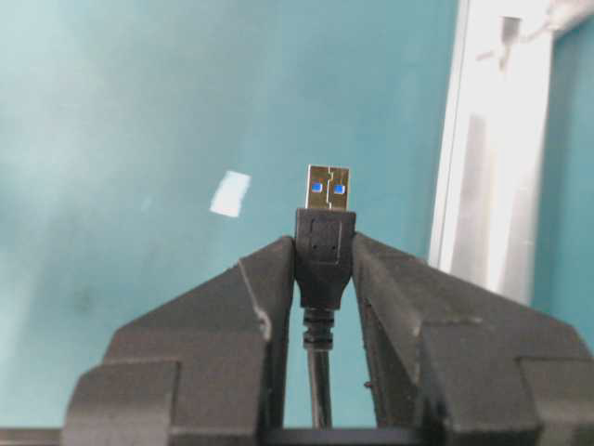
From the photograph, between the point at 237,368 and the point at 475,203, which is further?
the point at 475,203

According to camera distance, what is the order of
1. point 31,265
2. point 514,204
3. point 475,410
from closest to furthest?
point 475,410
point 514,204
point 31,265

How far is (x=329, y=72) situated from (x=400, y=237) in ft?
0.24

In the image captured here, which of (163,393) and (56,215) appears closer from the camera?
(163,393)

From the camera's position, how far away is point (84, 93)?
246 mm

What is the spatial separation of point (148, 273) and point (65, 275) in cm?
3.2

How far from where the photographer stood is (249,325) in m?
0.09

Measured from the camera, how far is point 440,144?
0.24 metres

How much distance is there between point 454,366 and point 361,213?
0.16 metres

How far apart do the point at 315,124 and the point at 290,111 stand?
1.1 centimetres

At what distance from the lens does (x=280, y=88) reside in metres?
0.24

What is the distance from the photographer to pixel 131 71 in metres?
0.25

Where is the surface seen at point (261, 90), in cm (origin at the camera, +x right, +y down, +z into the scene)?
(-1.3, -5.7, 24.4)

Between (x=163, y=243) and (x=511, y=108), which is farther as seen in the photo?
(x=163, y=243)

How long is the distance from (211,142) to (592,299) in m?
0.16

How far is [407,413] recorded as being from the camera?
114mm

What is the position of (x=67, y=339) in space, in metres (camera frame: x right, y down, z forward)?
(-0.085, 0.041, 0.228)

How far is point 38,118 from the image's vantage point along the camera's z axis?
245 mm

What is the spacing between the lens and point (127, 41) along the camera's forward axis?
249mm

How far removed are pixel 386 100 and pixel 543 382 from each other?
0.586ft

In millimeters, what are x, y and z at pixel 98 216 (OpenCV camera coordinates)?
(-76, -6, 237)

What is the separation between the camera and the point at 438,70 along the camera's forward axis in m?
0.24

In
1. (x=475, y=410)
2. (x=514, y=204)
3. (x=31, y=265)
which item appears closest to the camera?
(x=475, y=410)
